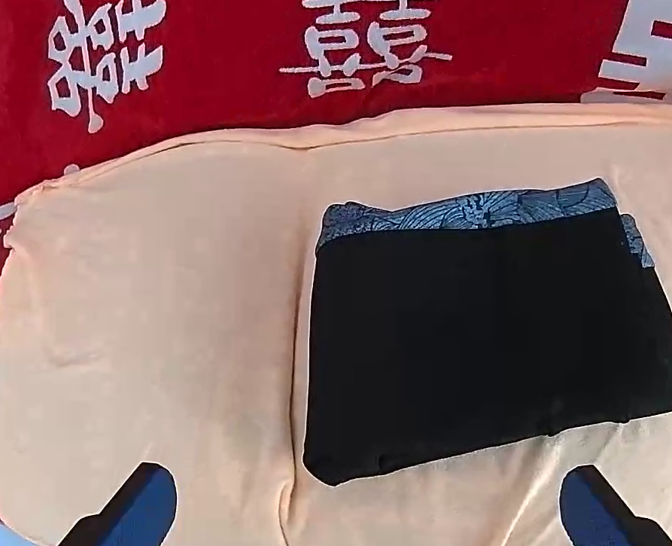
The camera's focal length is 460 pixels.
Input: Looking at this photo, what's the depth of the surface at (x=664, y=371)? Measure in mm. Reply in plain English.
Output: The surface at (x=664, y=371) lies at roughly 266 mm from the camera.
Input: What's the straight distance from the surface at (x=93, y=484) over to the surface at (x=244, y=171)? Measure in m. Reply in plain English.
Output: The actual distance between the surface at (x=93, y=484) and the surface at (x=244, y=171) is close to 0.401 m.
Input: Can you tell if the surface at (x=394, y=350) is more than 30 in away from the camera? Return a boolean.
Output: False
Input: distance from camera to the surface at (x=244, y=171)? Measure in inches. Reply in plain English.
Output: The camera is separated from the surface at (x=244, y=171) by 22.1 in.
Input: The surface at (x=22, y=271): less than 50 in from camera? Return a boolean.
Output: True
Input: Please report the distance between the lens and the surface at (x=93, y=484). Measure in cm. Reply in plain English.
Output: The surface at (x=93, y=484) sits 40.3 cm from the camera.
